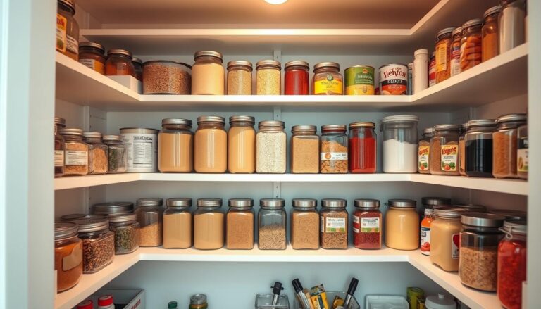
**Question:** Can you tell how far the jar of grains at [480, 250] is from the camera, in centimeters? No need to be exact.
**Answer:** 66

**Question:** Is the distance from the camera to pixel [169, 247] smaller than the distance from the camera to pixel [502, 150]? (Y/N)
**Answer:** N.

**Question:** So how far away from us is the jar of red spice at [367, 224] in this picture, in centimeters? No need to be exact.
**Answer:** 91

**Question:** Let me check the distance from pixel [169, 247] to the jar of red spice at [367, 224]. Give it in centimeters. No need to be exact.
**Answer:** 50

